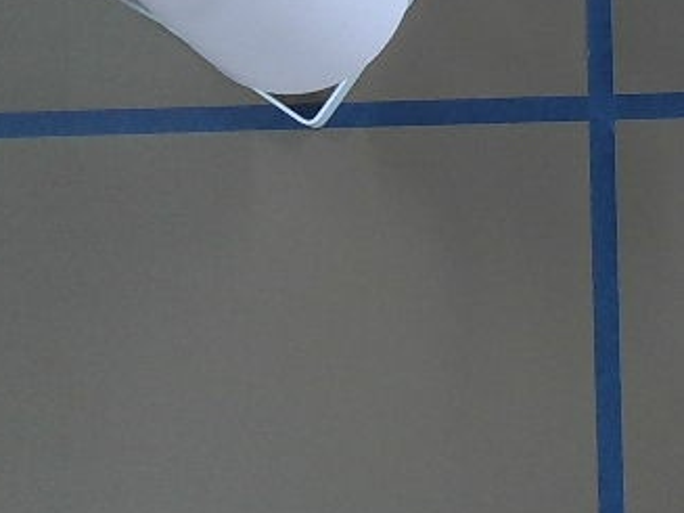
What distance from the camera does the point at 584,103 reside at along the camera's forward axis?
1.210 feet

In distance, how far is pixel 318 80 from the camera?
29.0cm

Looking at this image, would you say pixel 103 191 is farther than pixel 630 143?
Yes

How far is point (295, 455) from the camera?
1.288ft

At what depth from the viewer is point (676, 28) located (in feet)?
1.187

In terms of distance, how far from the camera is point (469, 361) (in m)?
0.380

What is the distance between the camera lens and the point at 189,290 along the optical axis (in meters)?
0.398

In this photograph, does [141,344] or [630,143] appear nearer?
[630,143]

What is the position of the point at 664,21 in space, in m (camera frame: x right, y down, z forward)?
(0.124, -0.091, 0.362)

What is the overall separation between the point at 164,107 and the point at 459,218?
125 millimetres

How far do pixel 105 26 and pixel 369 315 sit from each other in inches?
6.11

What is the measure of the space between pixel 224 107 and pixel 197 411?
0.121m

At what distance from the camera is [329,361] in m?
0.389

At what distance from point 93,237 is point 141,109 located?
54mm

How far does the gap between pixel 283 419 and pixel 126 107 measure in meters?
0.138

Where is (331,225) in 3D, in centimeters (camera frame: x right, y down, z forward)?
(-0.4, -1.2, 38.7)

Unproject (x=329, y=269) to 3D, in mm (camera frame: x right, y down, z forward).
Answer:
(-5, 5, 388)

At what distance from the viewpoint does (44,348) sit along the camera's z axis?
0.408 meters

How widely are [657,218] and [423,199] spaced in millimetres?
92

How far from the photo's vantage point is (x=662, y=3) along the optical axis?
36.2 cm

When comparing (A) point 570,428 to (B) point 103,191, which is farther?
(B) point 103,191
